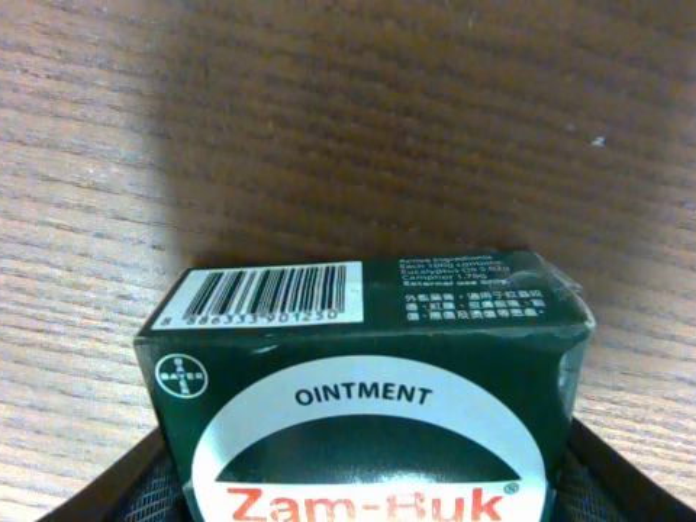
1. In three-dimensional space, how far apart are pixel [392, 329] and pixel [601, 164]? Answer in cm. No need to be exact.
5
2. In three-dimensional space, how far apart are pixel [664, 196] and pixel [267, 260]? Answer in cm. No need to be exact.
7
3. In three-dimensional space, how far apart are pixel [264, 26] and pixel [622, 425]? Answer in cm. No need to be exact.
10
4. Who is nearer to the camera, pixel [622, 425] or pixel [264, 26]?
pixel [264, 26]
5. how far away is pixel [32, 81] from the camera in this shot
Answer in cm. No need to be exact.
7
